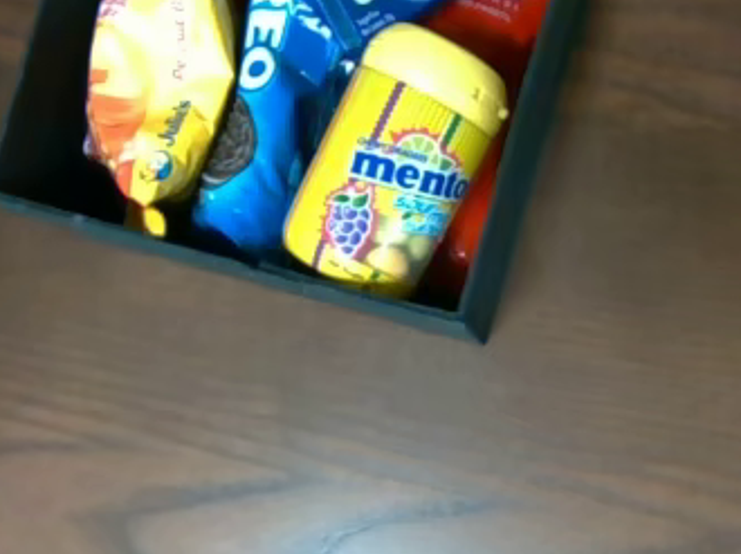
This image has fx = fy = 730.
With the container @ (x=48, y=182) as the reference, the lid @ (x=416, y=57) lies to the right in the picture.
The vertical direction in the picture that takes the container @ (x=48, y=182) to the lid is up.
